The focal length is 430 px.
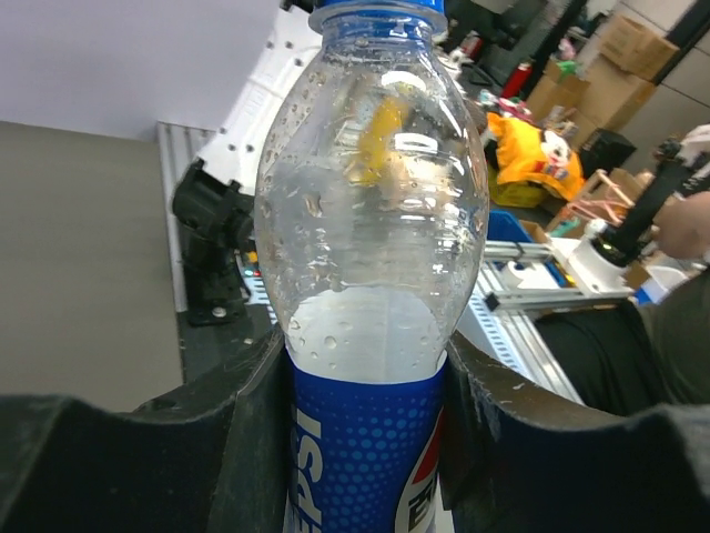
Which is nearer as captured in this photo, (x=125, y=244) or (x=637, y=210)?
(x=125, y=244)

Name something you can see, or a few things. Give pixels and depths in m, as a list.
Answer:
- bottle (372, 244): 0.090 m

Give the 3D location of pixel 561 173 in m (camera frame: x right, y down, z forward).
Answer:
(1.242, -0.576, 2.660)

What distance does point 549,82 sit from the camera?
3461 mm

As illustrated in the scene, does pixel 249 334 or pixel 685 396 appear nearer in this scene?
pixel 249 334

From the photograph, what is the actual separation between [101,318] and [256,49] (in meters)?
0.483

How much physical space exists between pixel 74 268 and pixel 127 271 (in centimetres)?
5.5

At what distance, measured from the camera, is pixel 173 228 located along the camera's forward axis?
23.61 inches

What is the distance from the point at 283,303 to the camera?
0.098 meters

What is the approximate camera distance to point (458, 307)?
10.2cm

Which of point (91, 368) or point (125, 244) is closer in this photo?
point (91, 368)

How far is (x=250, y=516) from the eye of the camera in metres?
0.083

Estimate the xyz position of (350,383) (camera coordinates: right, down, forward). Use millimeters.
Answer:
(-2, 25, 95)

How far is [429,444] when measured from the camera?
0.339 feet

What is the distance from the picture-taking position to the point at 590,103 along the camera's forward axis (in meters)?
3.440

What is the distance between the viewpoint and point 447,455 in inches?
4.18

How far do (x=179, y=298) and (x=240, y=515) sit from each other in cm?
49.7

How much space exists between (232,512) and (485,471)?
4.4 centimetres
